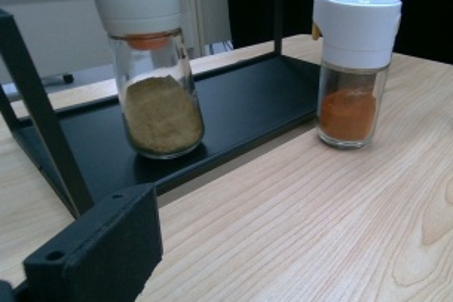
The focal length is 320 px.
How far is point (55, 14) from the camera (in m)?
1.261
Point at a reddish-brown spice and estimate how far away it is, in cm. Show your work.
Pixel: (348, 106)
Edges: (320, 115), (373, 115)
Apparent span = 373 - 320 = 53 px
Physical span ≈ 5.0 cm
Depth = focal length * physical span / apparent span = 320 * 5.0 / 53 = 30.2 cm
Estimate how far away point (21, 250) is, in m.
0.216
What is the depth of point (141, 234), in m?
0.082
